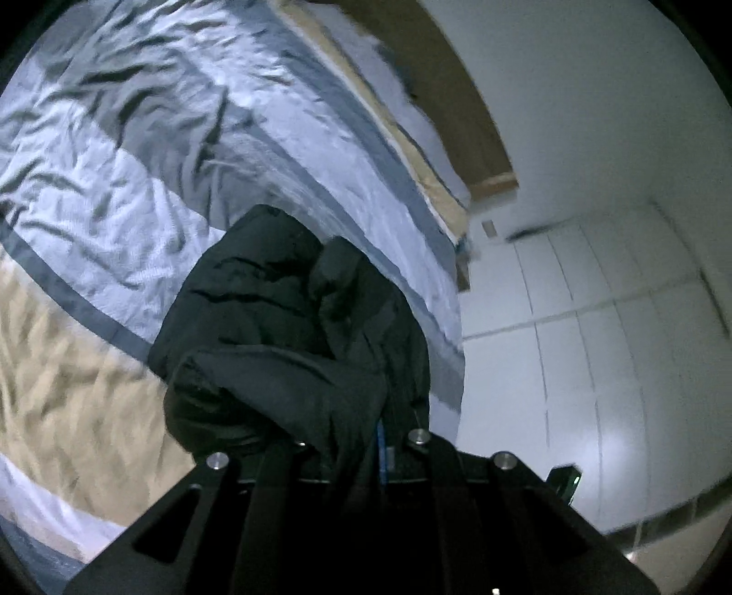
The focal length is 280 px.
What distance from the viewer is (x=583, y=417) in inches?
42.35

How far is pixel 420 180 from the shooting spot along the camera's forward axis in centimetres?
128.0

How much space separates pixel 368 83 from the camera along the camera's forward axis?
980 millimetres

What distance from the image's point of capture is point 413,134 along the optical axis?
3.856ft

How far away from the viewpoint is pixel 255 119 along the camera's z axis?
1.422 ft

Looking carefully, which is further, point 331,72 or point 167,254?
point 331,72

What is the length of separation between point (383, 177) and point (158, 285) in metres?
0.798

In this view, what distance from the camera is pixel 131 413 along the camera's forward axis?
198 mm

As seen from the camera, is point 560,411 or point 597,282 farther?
point 597,282

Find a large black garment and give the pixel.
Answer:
[284,330]

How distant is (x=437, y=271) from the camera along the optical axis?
1.099m

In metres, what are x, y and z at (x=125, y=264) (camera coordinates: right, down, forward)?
(-0.258, -0.048, 0.223)

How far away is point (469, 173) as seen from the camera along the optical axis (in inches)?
62.86

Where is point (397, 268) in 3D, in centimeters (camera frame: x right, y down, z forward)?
(9.5, -11.0, 77.1)

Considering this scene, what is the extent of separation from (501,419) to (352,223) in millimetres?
1376

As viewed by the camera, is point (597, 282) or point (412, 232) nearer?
point (412, 232)

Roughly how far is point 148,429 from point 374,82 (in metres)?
1.433

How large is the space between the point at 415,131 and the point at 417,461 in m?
1.458

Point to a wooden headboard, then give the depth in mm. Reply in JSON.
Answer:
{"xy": [457, 105], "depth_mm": 1249}
